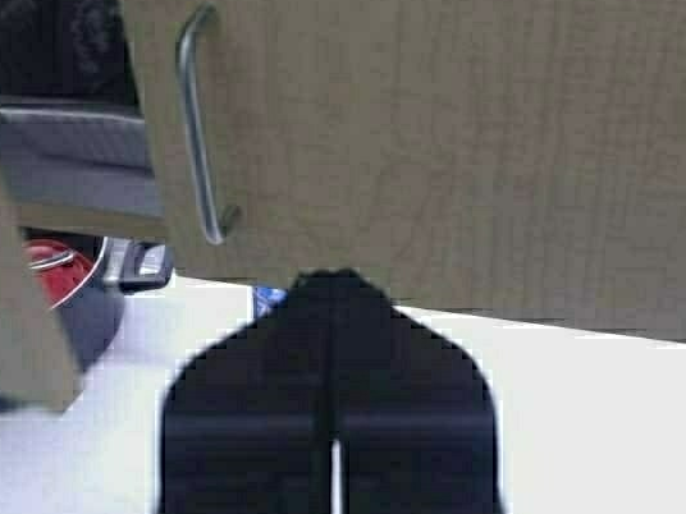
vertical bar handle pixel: (195, 128)
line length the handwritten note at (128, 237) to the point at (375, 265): Can't see any handwritten note.
